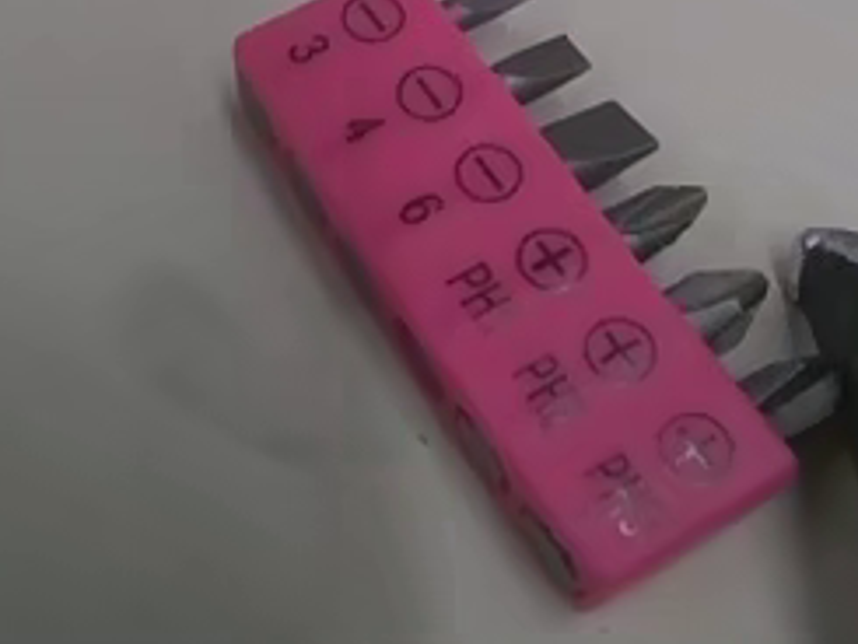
Along its longest axis, the bit holder at 513,292 measures forty-six millimetres.
The bit holder at 513,292 has a width of seventeen millimetres.
